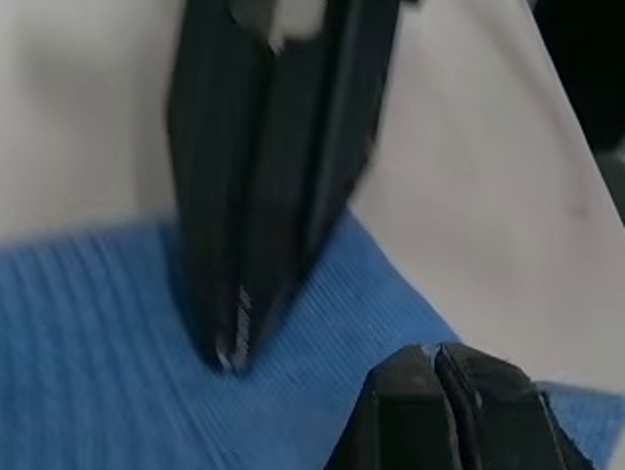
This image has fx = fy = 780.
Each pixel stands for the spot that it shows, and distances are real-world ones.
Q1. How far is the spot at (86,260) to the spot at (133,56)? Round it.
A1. 0.07 meters

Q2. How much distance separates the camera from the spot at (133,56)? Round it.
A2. 0.19 meters

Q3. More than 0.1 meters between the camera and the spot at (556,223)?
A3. yes

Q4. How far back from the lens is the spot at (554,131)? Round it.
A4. 0.19 meters

